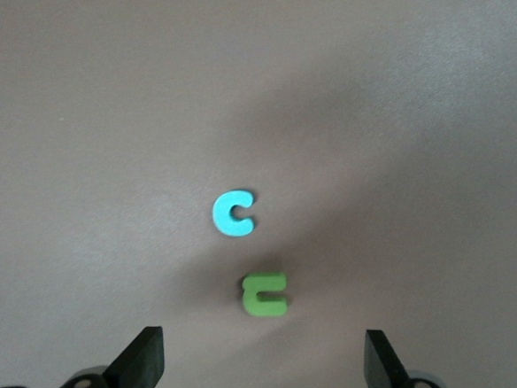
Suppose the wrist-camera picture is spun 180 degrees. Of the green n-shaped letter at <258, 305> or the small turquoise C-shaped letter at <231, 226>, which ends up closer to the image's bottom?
the small turquoise C-shaped letter
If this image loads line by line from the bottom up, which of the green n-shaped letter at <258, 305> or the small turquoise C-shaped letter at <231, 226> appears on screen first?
the green n-shaped letter
